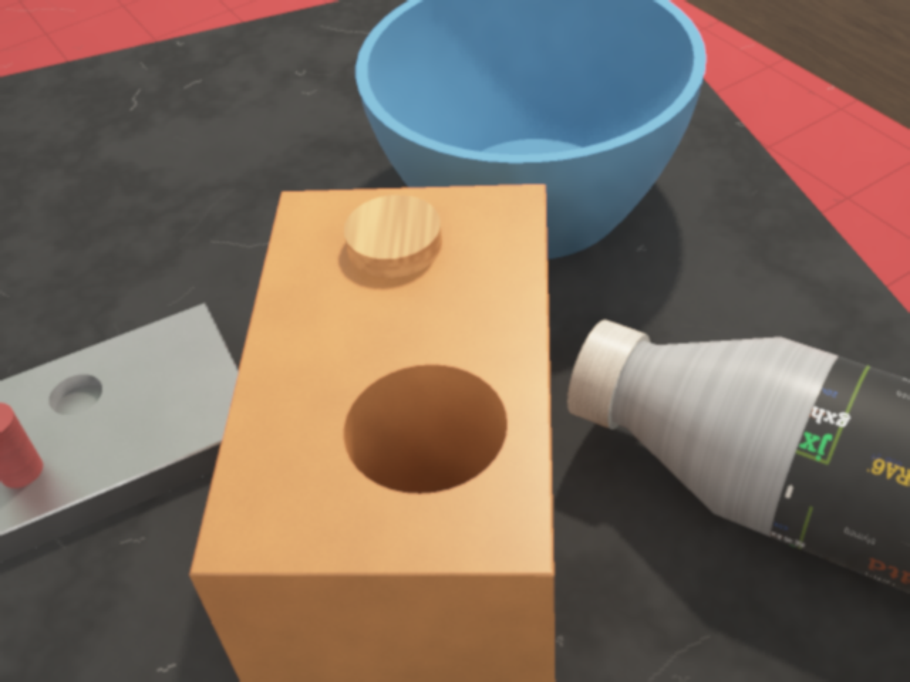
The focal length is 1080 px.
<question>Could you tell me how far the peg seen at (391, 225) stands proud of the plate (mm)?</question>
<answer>7</answer>
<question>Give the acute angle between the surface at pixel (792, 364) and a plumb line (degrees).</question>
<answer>81</answer>
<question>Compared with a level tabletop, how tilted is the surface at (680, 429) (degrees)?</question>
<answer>63</answer>
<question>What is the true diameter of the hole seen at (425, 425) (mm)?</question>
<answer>40</answer>
